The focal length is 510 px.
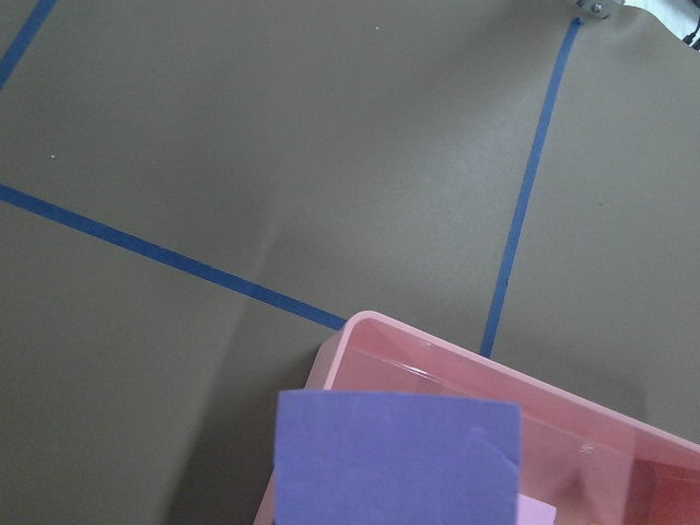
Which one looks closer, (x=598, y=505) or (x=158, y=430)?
(x=158, y=430)

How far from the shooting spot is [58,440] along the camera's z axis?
325mm

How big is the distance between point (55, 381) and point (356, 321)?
206 millimetres

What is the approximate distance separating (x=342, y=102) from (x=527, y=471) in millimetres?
329

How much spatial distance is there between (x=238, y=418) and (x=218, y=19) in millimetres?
305

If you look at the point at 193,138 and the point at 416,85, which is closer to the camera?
the point at 193,138

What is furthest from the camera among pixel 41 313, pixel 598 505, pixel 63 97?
pixel 598 505

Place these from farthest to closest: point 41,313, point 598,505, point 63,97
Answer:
point 598,505 > point 63,97 > point 41,313

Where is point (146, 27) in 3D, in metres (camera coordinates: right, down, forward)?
(-0.155, -0.180, 0.384)

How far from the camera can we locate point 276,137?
396 millimetres

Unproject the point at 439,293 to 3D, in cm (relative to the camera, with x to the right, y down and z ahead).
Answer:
(7.2, 2.3, 40.8)

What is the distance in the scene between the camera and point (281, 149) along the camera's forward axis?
39.5 centimetres

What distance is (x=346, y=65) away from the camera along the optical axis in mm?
421

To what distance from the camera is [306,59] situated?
1.356ft

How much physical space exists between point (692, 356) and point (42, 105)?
22.56 inches

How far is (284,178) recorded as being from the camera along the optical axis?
1.287ft

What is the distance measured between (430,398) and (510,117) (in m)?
0.36

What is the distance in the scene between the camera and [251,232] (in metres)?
0.38

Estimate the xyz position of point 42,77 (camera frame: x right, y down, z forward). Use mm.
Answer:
(-219, -133, 359)

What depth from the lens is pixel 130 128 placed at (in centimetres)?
36.9

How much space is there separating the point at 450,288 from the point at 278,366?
0.15 meters

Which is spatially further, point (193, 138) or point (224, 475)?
point (193, 138)

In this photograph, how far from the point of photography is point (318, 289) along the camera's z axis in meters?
0.38
